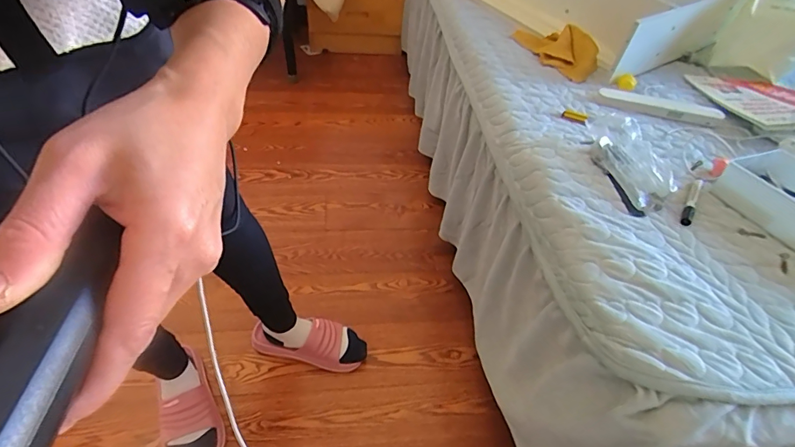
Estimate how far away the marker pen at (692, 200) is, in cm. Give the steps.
Edges: (698, 179), (684, 226)
Physical size parallel to the image plane ~ 7.9 cm
Size in pixels = sqrt((698 - 684)**2 + (226 - 179)**2) = 49 px
Focal length ~ 410 px
Depth = focal length * physical size / size in pixels = 410 * 7.9 / 49 = 66.1 cm
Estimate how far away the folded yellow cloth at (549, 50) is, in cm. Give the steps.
Edges: (516, 29), (591, 73)
Physical size parallel to the image plane ~ 22.1 cm
Size in pixels = sqrt((591 - 516)**2 + (73 - 29)**2) = 87 px
Depth = focal length * physical size / size in pixels = 410 * 22.1 / 87 = 104.1 cm
